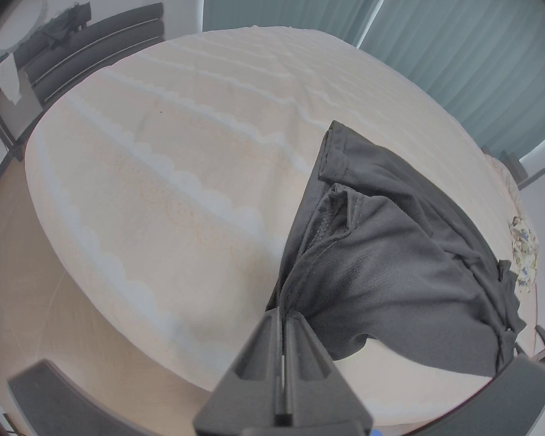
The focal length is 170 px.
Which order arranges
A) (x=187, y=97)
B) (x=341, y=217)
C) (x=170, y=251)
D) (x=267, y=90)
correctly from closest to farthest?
(x=170, y=251) → (x=341, y=217) → (x=187, y=97) → (x=267, y=90)

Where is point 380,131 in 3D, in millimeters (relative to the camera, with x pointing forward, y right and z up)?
(211, 158, 131)

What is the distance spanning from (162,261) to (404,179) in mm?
223

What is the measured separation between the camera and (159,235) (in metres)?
0.099

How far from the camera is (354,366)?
8.2 centimetres

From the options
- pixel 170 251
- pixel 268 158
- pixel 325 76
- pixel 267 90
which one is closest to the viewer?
pixel 170 251

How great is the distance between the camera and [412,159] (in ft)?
0.662

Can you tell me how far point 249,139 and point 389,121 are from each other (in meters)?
0.263

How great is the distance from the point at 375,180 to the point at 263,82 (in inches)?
8.05

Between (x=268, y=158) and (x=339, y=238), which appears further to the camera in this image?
(x=268, y=158)

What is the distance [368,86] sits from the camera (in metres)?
0.307

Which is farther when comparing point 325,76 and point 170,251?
point 325,76

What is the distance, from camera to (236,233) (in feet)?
0.357

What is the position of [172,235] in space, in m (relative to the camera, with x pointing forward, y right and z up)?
(0.101, -0.064, -0.010)

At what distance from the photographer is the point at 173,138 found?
0.133 meters

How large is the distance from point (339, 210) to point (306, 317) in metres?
0.077

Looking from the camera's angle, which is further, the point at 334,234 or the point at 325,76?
the point at 325,76

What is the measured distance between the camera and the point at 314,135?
0.554 ft

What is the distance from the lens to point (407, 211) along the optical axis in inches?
4.82

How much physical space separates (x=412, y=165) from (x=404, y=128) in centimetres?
12.2

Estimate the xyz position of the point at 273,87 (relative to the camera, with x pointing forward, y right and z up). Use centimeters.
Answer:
(20.2, 0.0, 17.9)

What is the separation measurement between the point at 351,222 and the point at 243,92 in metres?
0.197

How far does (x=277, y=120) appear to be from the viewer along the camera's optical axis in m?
0.167
